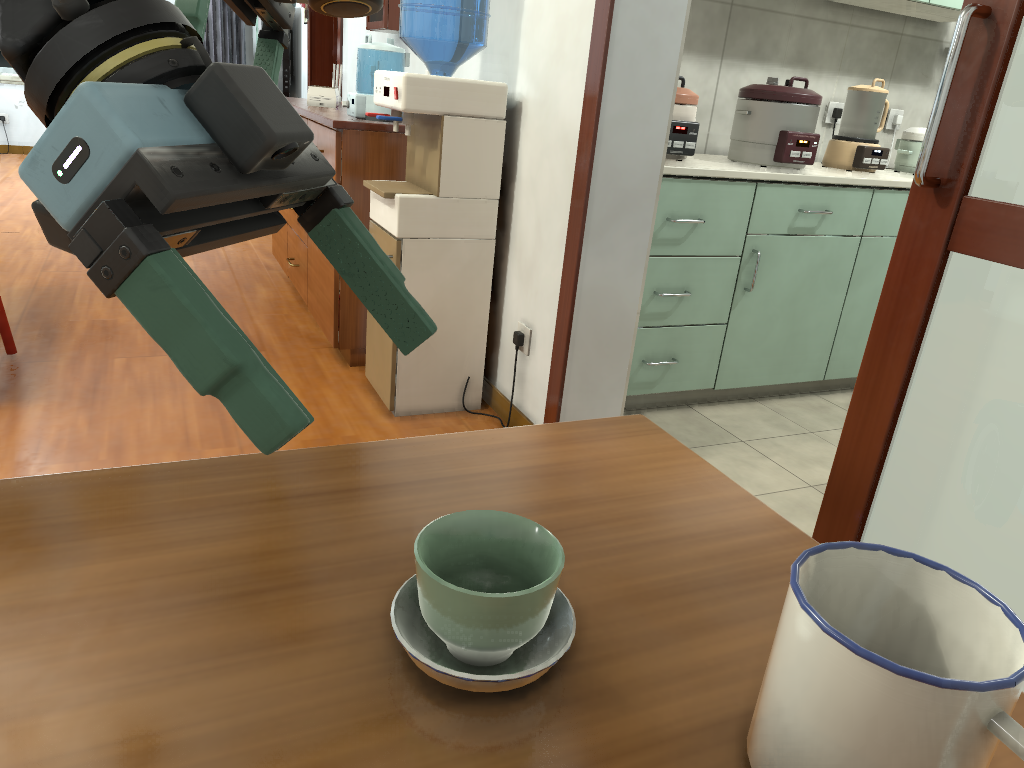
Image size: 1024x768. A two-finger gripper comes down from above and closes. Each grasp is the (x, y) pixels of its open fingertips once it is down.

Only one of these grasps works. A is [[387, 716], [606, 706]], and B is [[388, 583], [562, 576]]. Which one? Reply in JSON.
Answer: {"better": "B", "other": "misses"}

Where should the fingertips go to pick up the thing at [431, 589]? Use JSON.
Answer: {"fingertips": [[386, 601], [580, 621]]}

